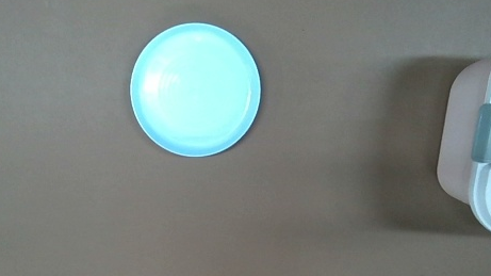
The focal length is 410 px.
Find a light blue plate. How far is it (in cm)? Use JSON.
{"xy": [196, 83], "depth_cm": 59.5}
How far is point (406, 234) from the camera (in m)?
0.638
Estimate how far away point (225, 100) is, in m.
0.599
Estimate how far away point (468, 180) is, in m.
0.503
